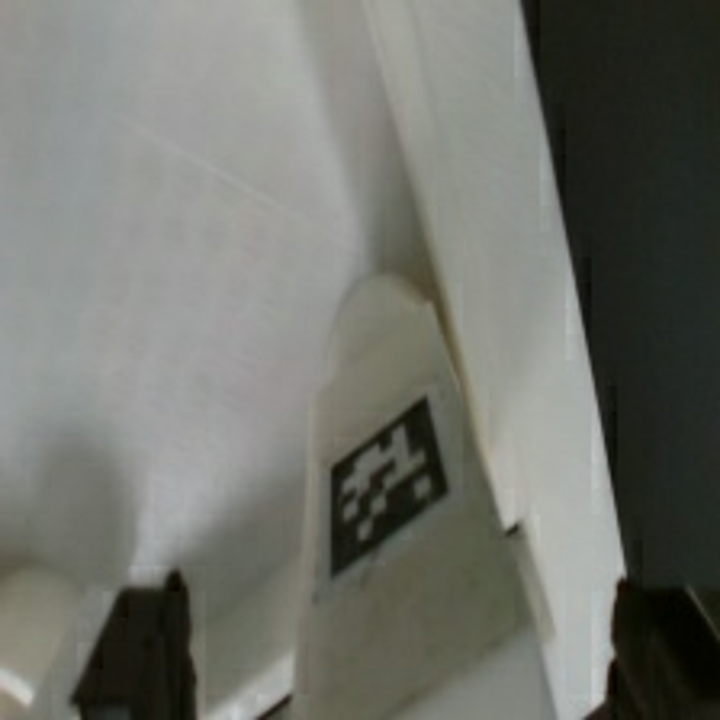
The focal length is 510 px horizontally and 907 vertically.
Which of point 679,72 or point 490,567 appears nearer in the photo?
point 490,567

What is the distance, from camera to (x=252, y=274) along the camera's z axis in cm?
13.8

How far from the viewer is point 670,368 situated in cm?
15.4

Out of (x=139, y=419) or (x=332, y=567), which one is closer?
(x=332, y=567)

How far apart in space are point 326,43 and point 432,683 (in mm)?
95

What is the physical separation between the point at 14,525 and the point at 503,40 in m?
0.152

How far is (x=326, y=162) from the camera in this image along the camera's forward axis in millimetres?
133

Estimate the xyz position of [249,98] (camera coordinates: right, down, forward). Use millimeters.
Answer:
(-29, -36, 128)

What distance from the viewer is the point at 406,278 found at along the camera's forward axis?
0.141m

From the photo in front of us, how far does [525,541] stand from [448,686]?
8.3cm

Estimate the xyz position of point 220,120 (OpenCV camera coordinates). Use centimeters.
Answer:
(-3.7, -3.3, 12.9)

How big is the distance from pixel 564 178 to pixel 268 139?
80 mm

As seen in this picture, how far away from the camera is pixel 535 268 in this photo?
0.116m

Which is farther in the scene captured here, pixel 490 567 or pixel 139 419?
pixel 139 419

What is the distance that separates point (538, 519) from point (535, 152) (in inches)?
2.09

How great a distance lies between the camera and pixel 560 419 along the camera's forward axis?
124 millimetres

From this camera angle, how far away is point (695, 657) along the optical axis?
0.233 ft

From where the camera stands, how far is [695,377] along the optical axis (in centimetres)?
15.6

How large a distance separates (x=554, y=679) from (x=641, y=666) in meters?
0.071

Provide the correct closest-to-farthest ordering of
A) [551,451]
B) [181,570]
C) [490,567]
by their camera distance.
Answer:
[490,567]
[551,451]
[181,570]

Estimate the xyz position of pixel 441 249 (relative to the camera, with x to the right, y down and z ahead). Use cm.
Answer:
(1.8, -1.4, 11.6)

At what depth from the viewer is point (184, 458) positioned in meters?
0.147

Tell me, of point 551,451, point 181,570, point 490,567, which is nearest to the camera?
point 490,567
